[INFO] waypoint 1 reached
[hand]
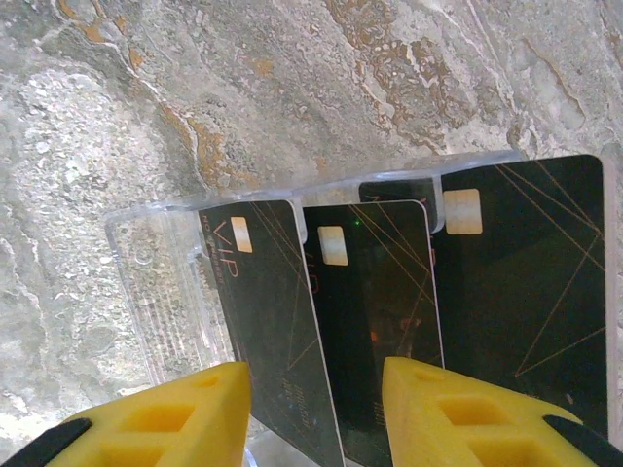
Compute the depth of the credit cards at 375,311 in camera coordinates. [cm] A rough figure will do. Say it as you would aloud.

ten centimetres

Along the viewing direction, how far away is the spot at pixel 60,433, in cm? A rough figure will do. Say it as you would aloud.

six centimetres

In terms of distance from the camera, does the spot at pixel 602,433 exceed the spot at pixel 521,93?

nope

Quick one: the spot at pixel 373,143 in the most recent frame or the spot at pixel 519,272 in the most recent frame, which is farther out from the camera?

the spot at pixel 373,143 in the most recent frame

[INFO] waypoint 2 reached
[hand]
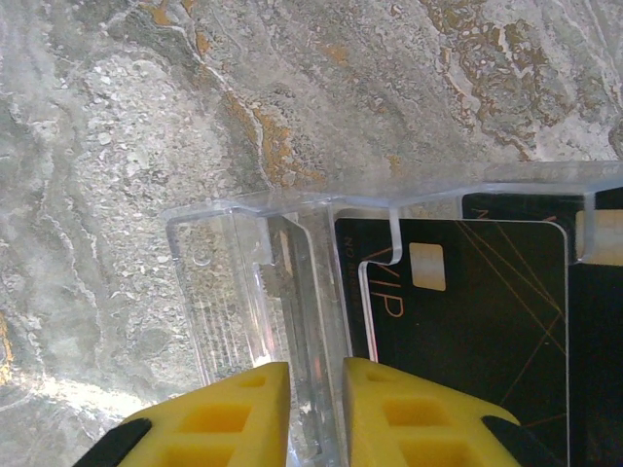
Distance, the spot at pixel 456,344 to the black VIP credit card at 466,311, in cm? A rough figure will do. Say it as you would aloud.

one centimetre

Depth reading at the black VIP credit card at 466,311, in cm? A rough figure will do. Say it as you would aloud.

eight centimetres

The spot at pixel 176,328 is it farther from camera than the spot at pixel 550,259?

yep

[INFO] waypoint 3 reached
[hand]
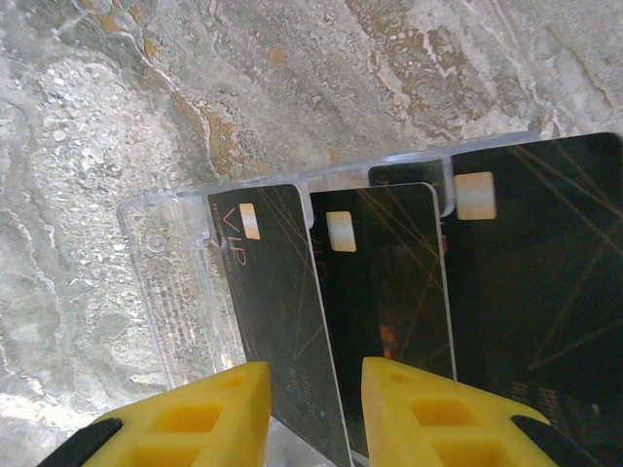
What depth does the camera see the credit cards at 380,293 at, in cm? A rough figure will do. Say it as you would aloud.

ten centimetres

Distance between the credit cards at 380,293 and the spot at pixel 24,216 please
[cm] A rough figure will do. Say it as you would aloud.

thirteen centimetres

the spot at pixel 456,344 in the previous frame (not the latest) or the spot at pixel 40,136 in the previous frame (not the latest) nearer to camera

the spot at pixel 456,344 in the previous frame (not the latest)

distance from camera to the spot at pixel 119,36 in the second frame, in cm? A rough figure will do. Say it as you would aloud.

twelve centimetres

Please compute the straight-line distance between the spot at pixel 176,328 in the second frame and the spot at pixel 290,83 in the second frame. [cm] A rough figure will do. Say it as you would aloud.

ten centimetres

